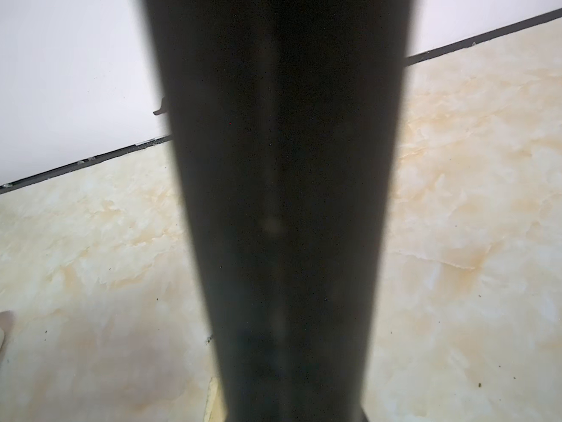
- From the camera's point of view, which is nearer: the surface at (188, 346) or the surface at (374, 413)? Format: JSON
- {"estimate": "surface at (374, 413)"}
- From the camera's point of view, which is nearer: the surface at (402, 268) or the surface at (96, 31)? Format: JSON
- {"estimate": "surface at (402, 268)"}
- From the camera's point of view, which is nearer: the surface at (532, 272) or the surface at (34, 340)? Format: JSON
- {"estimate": "surface at (532, 272)"}
